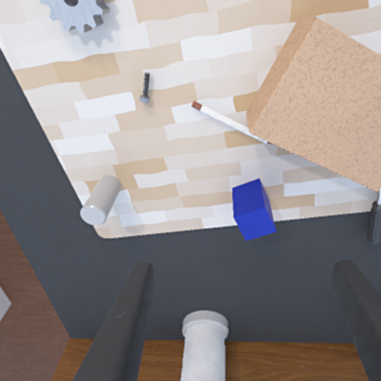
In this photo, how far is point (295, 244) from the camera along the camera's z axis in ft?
1.50

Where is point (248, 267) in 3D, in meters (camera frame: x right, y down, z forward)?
(0.098, 0.129, 0.496)

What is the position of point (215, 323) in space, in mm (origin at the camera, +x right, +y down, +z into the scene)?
(48, 250, 562)

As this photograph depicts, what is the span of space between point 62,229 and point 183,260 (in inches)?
7.63

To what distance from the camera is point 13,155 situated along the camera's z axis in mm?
407

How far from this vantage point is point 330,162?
305 mm

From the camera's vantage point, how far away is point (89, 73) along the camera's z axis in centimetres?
33.4

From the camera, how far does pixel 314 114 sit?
0.28m

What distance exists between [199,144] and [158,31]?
0.426 ft

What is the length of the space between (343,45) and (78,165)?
1.089ft

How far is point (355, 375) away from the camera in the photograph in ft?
1.88

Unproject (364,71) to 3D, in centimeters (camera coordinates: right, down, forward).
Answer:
(15.2, -10.5, 25.1)

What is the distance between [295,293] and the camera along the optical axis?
0.53 meters

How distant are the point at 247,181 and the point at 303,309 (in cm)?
31.5

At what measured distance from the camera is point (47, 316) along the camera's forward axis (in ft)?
7.76

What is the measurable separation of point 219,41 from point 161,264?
0.35 meters

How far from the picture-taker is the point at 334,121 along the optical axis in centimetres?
27.9
